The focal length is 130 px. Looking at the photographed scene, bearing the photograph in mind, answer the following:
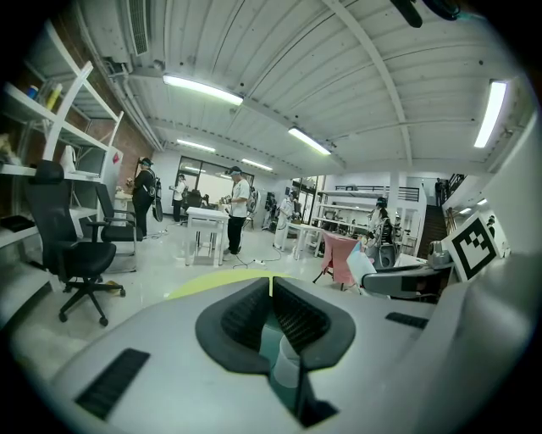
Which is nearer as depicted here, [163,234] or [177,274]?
[177,274]

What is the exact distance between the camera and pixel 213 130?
3308mm

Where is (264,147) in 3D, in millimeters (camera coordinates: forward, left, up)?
(4191, 222, 2368)

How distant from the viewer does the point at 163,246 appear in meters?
2.041

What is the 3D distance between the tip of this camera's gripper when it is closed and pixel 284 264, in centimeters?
265.1

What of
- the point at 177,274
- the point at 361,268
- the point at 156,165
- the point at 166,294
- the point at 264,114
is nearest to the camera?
the point at 361,268

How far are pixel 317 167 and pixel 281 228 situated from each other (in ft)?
10.052

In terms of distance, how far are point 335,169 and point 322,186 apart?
46.15 inches

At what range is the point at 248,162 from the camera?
16.618ft

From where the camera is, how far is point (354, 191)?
10.983 feet

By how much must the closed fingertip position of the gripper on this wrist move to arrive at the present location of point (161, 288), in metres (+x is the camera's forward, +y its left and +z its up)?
(0.975, 1.265, -0.789)

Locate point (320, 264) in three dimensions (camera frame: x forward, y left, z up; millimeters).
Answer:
(2839, -1182, -1184)

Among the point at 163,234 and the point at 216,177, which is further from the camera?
the point at 216,177

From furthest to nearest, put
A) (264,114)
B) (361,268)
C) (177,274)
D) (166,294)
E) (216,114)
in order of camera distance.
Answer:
(216,114)
(264,114)
(177,274)
(166,294)
(361,268)

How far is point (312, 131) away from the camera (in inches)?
108.25

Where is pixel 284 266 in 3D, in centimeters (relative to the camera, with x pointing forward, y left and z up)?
(245.1, -27.9, -102.5)

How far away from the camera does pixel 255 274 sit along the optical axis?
567 millimetres

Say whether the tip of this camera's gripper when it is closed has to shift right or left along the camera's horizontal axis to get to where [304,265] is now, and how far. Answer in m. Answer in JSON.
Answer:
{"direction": "right", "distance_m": 0.730}

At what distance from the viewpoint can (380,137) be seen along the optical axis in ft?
6.909

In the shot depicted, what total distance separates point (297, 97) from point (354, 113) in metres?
1.102

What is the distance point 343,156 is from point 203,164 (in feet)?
17.896

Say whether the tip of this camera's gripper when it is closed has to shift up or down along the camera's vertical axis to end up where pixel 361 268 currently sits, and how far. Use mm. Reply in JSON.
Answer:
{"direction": "down", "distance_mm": 28}

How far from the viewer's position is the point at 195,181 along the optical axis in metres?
5.054

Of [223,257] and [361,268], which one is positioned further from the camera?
[223,257]

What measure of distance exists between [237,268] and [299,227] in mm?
1748

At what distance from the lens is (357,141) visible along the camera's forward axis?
8.413 ft

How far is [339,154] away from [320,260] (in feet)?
10.539
